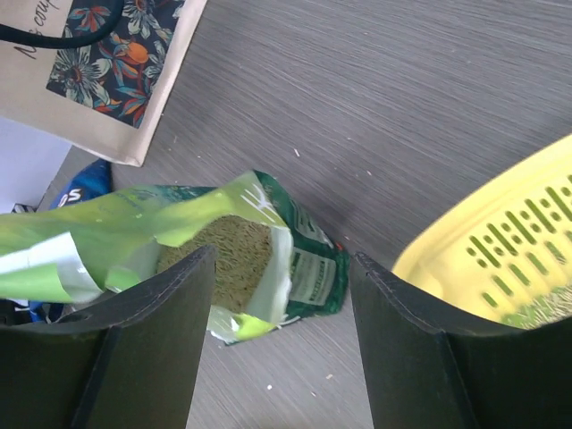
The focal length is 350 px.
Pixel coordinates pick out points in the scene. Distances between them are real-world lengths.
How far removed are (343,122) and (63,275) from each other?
0.319 metres

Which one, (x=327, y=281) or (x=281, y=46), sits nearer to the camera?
(x=327, y=281)

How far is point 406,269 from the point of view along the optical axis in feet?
0.831

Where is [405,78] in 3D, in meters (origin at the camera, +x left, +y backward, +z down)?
(-0.126, -0.371, -0.145)

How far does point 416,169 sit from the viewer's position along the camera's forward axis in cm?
35.0

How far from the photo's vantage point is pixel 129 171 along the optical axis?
56.9cm

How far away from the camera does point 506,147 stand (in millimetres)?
314

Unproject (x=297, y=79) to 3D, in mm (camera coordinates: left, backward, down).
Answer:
(-12, -439, -169)

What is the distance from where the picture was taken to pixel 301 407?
1.201 ft

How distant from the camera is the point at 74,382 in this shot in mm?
57

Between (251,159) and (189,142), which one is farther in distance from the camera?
(189,142)

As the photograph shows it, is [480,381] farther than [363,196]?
No

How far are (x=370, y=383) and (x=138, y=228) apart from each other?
0.504 ft

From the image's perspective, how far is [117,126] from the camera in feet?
1.672

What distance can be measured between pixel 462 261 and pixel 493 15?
0.264 meters

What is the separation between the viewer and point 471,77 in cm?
33.9

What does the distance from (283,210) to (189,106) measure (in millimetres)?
319

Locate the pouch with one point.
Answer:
(219, 255)
